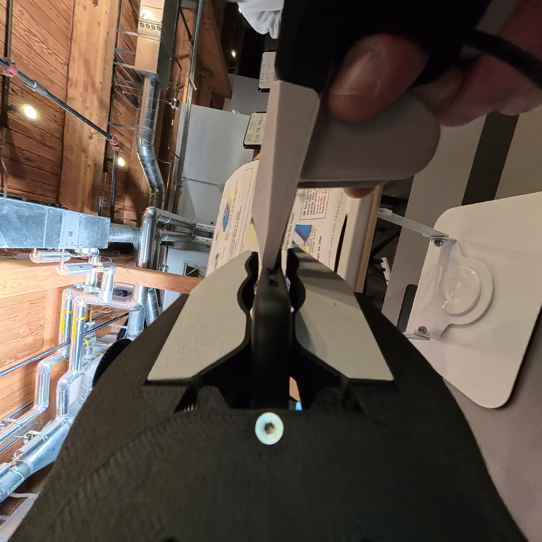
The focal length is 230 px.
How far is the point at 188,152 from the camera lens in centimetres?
434.7

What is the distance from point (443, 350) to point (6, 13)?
3.55m

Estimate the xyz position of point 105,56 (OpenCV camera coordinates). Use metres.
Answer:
(-1.777, -2.294, 2.436)

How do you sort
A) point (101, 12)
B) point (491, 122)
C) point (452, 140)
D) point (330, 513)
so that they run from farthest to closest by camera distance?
point (101, 12) → point (452, 140) → point (491, 122) → point (330, 513)

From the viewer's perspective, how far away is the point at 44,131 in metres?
2.33

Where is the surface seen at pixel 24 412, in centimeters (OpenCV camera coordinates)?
(-288.4, 165.6, 266.5)

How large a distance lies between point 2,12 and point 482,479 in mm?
3563

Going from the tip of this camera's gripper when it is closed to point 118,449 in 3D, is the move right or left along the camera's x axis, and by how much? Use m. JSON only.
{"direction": "left", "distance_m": 0.033}

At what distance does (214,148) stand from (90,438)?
5.00 meters

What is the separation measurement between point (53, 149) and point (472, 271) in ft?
11.88

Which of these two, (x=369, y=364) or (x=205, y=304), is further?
(x=205, y=304)

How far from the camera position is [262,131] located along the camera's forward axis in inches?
52.11

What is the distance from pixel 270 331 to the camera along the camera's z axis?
61 mm

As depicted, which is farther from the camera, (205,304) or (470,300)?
(470,300)

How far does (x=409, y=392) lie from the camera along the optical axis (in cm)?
5.9

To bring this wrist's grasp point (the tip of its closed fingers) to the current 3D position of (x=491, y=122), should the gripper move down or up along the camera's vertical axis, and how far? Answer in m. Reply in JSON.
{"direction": "up", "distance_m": 0.184}

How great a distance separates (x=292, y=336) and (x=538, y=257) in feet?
0.95

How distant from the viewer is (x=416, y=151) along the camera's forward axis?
3.12 inches

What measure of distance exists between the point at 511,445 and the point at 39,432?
351.3 centimetres

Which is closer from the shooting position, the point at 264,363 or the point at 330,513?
the point at 330,513

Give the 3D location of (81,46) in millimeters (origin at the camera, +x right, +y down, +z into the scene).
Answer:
(-2005, -2372, 2405)

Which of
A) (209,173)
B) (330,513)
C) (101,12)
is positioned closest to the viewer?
(330,513)

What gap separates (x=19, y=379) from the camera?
99.81 inches

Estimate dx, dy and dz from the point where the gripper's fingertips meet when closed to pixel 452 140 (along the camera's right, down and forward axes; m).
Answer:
(0.288, -0.197, 0.219)

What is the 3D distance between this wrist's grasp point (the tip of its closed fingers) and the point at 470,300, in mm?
270

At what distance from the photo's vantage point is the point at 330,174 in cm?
8.3

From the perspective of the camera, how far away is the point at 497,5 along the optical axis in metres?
0.07
